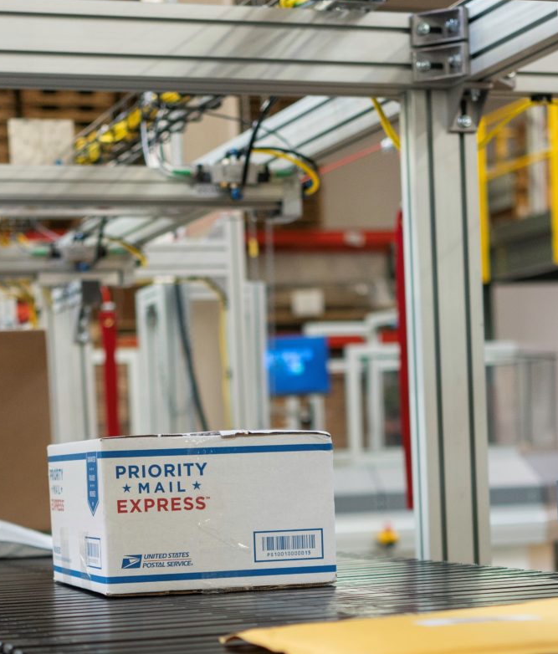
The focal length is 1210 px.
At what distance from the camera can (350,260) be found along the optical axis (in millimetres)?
12761

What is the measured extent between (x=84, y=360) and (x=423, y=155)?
150 inches

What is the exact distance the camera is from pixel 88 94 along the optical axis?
32.4 ft

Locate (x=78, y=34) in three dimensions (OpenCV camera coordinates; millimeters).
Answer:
(-406, -592, 2470)

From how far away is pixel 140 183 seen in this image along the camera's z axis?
349cm

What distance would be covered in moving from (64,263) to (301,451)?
11.6 feet

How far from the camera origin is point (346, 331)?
9.34 metres

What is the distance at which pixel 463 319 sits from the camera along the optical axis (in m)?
2.77

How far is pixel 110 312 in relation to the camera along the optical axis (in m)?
5.31

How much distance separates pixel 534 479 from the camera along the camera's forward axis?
7227 millimetres

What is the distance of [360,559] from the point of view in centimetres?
211

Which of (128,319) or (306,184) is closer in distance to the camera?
(306,184)

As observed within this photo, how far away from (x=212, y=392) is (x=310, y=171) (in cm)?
314

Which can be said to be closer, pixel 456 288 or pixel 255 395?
pixel 456 288

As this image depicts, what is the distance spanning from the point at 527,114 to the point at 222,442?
9.43 metres

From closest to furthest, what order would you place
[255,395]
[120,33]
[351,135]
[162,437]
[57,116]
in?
[162,437]
[120,33]
[351,135]
[255,395]
[57,116]

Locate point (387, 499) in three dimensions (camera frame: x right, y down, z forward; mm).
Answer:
(643, 1021, 7132)

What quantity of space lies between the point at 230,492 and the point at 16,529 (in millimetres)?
874

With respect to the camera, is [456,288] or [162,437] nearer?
[162,437]

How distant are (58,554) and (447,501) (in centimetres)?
107

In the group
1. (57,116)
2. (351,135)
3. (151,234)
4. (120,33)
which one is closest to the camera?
(120,33)

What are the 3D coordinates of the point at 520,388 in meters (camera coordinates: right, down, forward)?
(1.59, 0.40, 7.94)

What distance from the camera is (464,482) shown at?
2.74 metres
